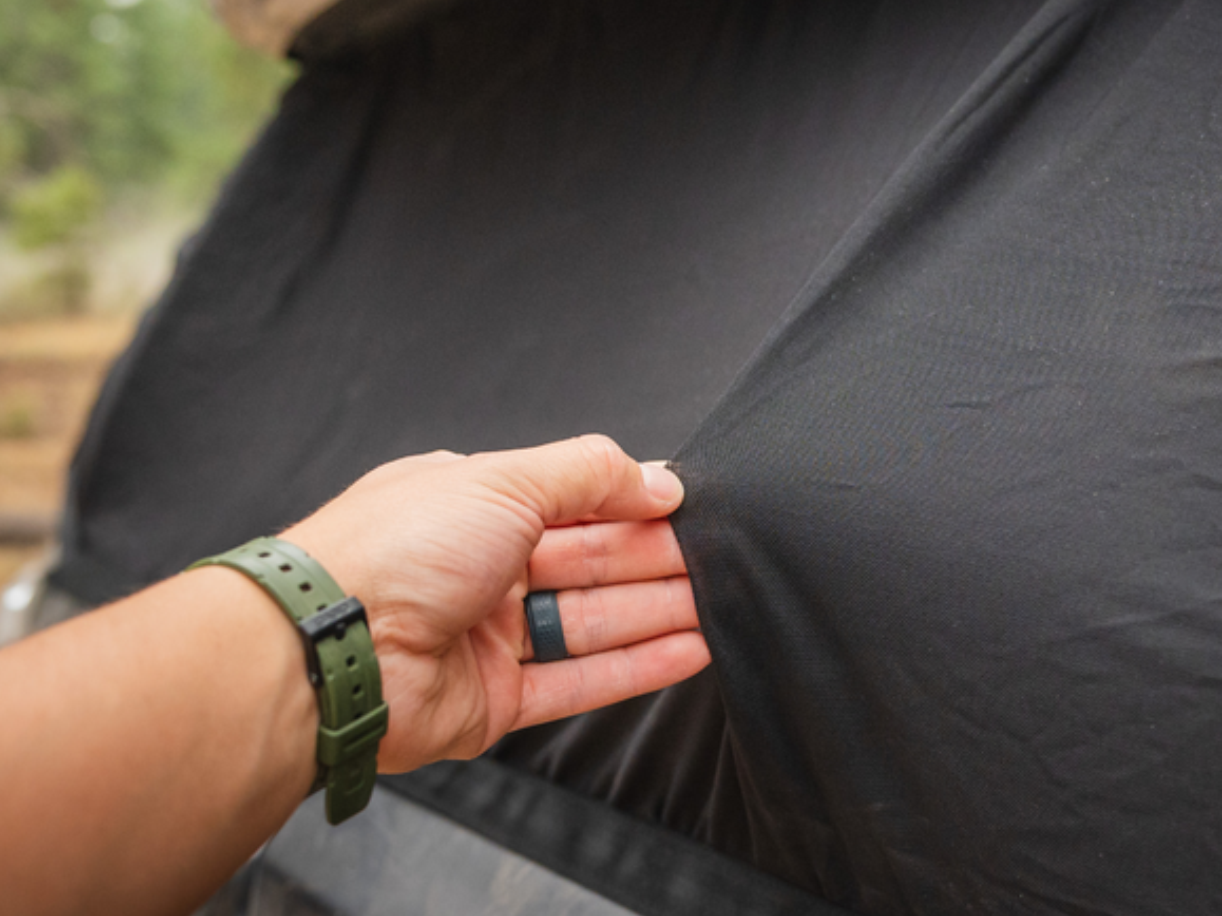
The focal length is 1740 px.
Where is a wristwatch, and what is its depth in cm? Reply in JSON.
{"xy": [326, 665], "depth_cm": 42.8}
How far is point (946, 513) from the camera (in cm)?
38.6
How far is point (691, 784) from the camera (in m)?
0.45
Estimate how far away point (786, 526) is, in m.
0.41
